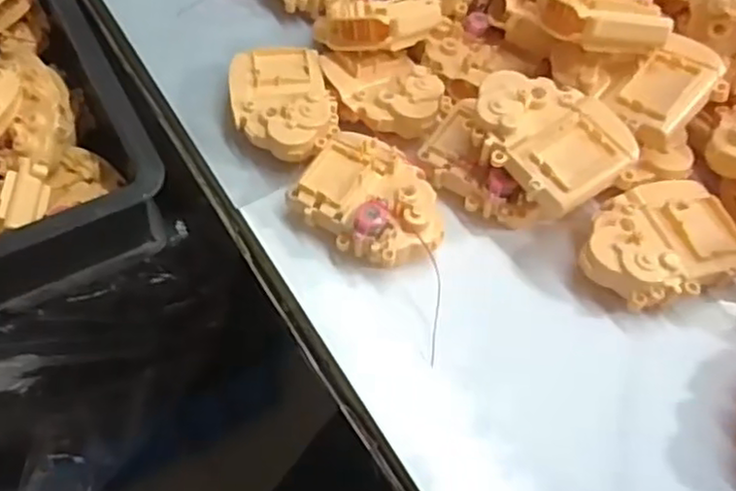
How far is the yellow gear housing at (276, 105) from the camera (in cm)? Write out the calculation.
Endpoints: (289, 47), (289, 164)
Actual size ≈ 8.3 cm
Size in pixels = 164 − 47 = 117 px
Focal length ≈ 680 px
Distance = focal length × actual size / size in pixels = 680 × 8.3 / 117 = 48.2 cm
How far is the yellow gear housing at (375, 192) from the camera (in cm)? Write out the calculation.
Endpoints: (317, 153), (434, 252)
Actual size ≈ 9.9 cm
Size in pixels = √((434 − 317)² + (252 − 153)²) = 153 px
Distance = focal length × actual size / size in pixels = 680 × 9.9 / 153 = 44.0 cm
